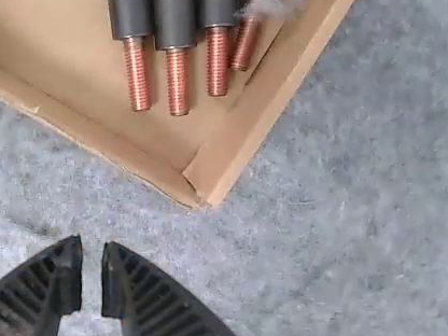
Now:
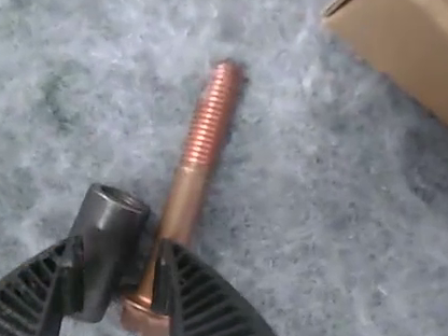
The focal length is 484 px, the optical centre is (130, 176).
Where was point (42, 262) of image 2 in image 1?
on the gripper
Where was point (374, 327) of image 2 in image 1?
out of view
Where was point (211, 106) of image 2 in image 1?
out of view
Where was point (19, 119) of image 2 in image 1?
out of view
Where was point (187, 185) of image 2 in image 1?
out of view
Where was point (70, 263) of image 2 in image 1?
on the gripper
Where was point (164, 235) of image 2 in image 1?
out of view
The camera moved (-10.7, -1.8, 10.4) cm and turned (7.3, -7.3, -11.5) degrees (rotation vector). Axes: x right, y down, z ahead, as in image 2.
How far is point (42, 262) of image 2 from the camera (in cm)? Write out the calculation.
Same point in image 1: it moves with the camera, so can't triangulate
Depth by eye ≈ 11.5 cm
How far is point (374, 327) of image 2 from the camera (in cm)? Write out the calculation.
Same point in image 1: out of view, so can't triangulate
Depth by eye ≈ 13.3 cm
